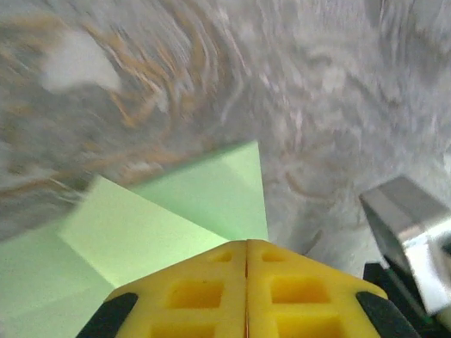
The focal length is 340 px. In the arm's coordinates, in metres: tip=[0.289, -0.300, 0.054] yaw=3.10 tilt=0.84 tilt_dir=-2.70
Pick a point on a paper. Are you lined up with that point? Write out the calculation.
Paper: at (184, 209)
Where the gripper would land if it went straight down: (170, 223)
Gap right in the picture ≈ 0.007 m
Gap up in the picture ≈ 0.003 m
Picture right, in the arm's axes = (cos(yaw), sin(yaw)) = (cos(3.10), sin(3.10)) = (-0.999, 0.042)
Picture up, in the arm's axes = (-sin(yaw), cos(yaw)) = (-0.042, -0.999)
Move = gap right * picture right + gap up * picture up = 0.007 * (-0.999, 0.042) + 0.003 * (-0.042, -0.999) = (-0.007, -0.003) m
New position = tip + move = (0.289, -0.300) + (-0.007, -0.003) = (0.282, -0.303) m
Distance to move = sqrt((-0.007)^2 + (-0.003)^2) = 0.008 m
Lined up (within 0.02 m)? 0.008 < 0.02, so yes
